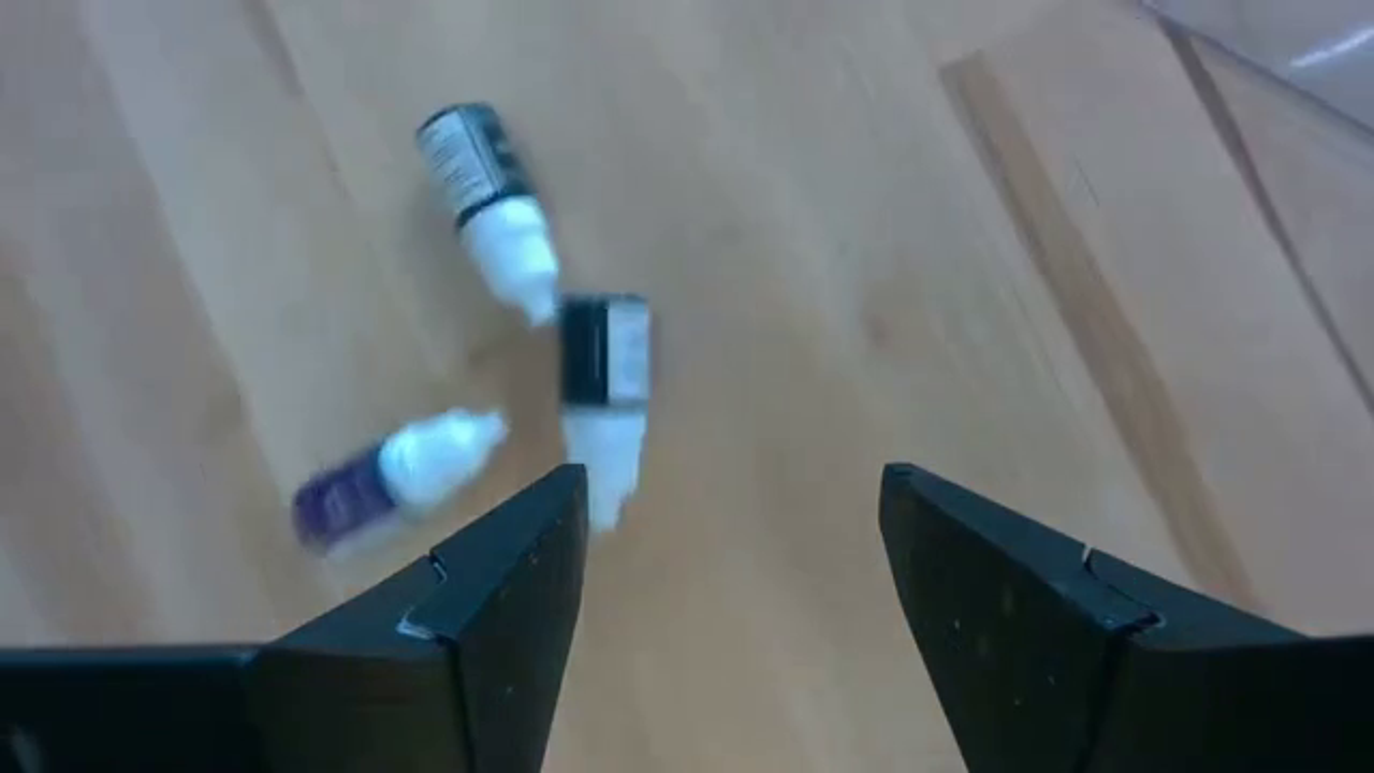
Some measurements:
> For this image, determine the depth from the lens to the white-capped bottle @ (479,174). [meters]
0.149 m or so.
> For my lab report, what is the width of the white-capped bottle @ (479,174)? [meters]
I'd estimate 0.018 m.
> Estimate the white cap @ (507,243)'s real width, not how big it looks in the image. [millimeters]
Around 16 mm, I'd say.
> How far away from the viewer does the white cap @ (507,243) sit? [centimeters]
Close to 15.0 cm.
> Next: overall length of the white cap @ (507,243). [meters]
Estimated 0.027 m.
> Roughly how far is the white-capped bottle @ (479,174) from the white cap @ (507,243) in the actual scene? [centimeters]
Close to 1.6 cm.
